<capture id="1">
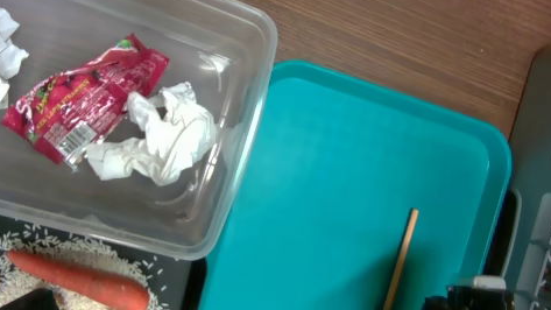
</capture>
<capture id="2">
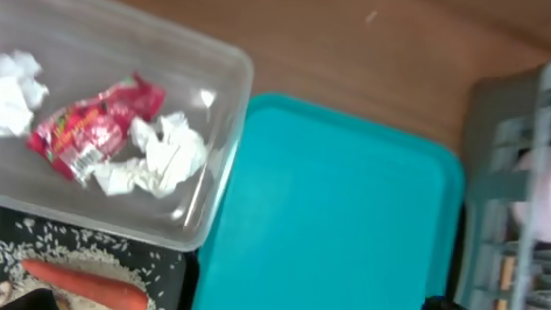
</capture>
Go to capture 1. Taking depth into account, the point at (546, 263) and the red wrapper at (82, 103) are 46.2 cm apart.
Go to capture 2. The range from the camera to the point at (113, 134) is 38.2 cm.
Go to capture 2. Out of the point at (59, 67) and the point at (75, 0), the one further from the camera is the point at (59, 67).
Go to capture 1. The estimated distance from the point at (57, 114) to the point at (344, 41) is 28.3 cm.
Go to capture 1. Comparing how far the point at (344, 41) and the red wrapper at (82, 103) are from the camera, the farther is the point at (344, 41).
